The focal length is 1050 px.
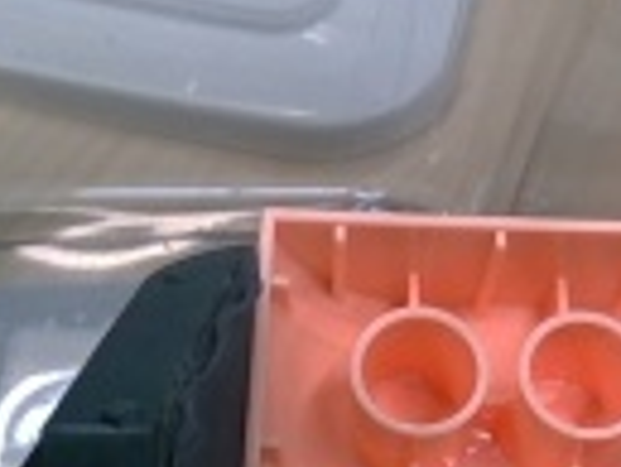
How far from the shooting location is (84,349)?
25.3 centimetres

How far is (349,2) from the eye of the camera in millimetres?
306

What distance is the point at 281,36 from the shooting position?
299mm

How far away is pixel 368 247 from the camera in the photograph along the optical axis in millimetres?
104

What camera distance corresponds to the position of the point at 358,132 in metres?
0.283

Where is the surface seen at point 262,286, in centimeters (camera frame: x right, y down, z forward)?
(-0.4, 0.5, 10.1)

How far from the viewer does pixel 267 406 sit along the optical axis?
0.097 m

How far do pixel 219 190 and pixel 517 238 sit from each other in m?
0.184

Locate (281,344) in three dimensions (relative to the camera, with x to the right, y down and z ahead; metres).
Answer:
(-0.003, 0.011, 0.101)

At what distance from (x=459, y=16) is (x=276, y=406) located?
0.227 m

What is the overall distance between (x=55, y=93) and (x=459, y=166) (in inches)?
4.39

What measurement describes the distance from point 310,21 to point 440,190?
63 mm

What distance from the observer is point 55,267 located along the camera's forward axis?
266mm

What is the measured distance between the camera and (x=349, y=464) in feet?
0.316

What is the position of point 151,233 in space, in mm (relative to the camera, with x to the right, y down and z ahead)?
(-39, 0, 271)

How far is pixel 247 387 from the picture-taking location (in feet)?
0.314
